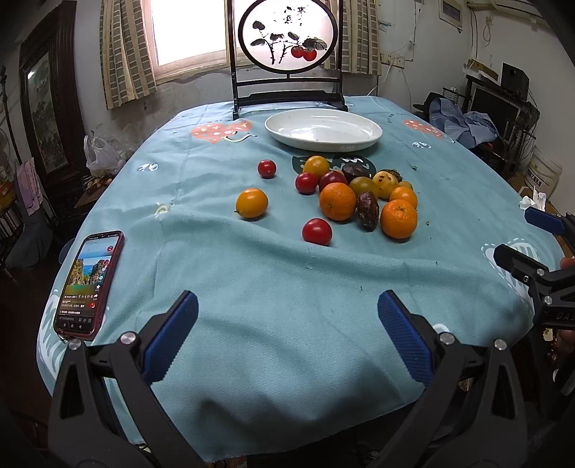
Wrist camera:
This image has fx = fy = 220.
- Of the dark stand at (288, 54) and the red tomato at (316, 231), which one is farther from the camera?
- The dark stand, it's more distant.
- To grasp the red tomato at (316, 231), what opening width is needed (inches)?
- Something like 1.2 inches.
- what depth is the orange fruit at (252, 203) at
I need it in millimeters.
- About 254 millimeters.
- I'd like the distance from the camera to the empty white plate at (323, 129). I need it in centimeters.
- Roughly 48.5 centimeters.
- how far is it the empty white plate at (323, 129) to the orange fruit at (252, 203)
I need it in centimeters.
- Close to 33.5 centimeters.
